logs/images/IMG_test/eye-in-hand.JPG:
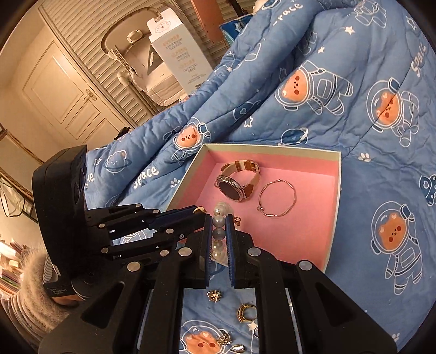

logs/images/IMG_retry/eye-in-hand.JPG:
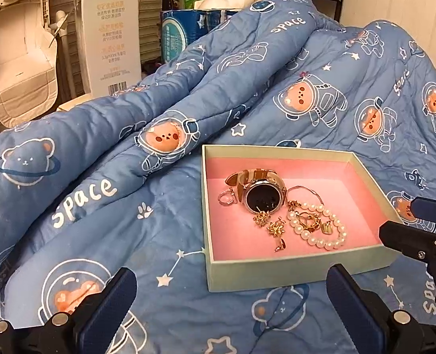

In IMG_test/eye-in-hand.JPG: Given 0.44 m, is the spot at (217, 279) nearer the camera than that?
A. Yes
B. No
A.

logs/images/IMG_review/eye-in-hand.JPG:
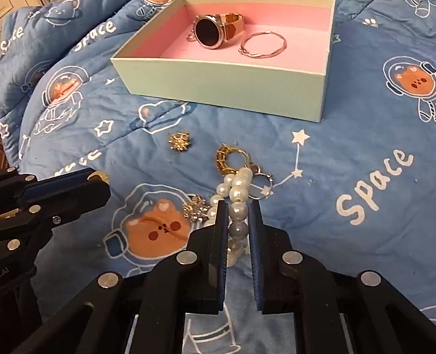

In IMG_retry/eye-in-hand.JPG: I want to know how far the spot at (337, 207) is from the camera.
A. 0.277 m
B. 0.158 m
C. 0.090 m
A.

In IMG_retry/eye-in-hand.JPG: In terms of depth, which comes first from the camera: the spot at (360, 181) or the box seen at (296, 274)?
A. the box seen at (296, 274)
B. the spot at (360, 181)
A.

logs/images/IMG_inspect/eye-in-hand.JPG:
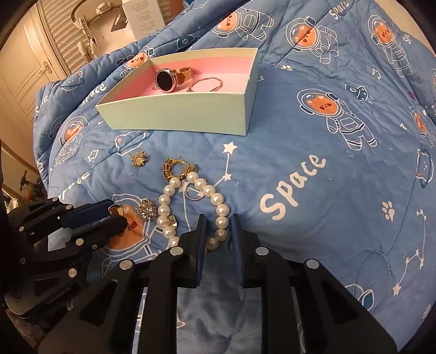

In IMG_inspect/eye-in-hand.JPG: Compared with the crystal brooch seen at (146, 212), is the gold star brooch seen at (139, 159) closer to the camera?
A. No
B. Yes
A.

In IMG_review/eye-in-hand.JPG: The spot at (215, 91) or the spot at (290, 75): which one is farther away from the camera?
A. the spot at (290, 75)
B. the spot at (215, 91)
B.

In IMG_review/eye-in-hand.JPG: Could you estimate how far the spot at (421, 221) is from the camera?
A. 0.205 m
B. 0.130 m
B.

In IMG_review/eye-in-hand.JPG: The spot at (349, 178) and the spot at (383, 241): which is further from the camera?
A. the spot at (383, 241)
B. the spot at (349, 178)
B.

